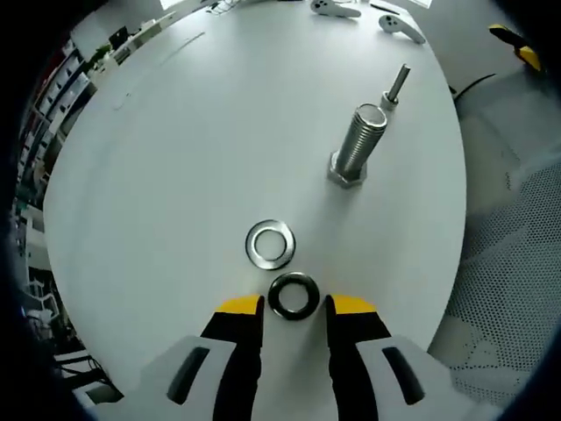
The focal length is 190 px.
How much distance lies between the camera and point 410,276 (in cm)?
12.5

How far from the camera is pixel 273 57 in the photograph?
195mm

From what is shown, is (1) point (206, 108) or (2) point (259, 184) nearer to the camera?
(2) point (259, 184)

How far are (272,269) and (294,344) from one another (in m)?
0.063

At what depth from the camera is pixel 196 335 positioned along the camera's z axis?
4.63 inches

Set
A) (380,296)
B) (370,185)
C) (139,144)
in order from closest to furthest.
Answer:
(380,296) → (370,185) → (139,144)

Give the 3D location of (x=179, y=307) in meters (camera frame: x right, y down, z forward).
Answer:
(-0.098, 0.081, 0.123)

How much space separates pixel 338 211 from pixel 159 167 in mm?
183

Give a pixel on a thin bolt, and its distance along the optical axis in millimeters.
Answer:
(395, 88), 133 millimeters

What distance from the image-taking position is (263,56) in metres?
0.197

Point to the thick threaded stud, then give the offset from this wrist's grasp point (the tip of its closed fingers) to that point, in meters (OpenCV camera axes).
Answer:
(358, 146), offset (0.042, -0.090, -0.024)

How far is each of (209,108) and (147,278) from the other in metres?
0.192

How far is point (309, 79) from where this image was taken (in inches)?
7.01

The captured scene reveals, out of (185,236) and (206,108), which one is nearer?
(185,236)

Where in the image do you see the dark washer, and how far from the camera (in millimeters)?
(292,296), 126 millimeters

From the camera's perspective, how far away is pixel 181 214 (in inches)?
5.61

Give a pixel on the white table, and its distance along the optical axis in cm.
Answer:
(175,158), 15.7 cm

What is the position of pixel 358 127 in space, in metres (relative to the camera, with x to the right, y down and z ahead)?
(0.035, -0.046, 0.087)

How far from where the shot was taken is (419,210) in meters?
0.138

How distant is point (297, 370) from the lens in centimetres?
11.0

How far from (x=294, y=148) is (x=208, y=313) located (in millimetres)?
156
